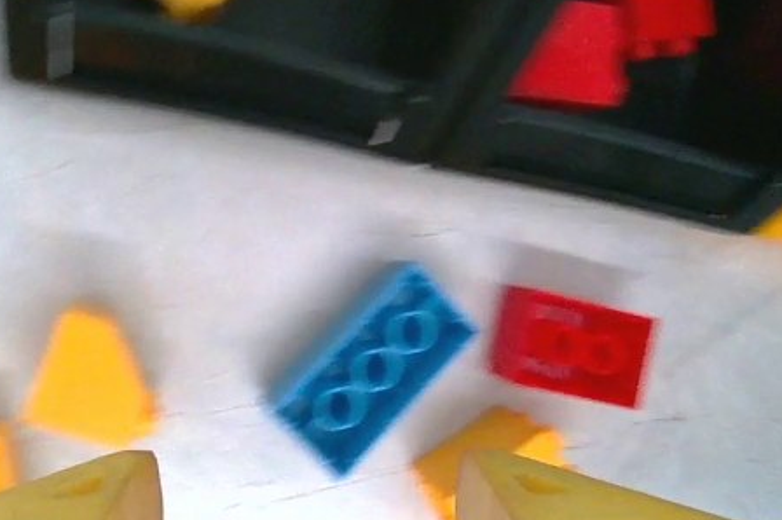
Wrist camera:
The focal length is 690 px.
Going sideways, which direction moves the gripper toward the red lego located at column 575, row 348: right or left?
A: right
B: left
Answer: A
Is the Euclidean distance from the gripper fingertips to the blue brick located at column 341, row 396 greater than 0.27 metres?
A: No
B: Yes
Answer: A
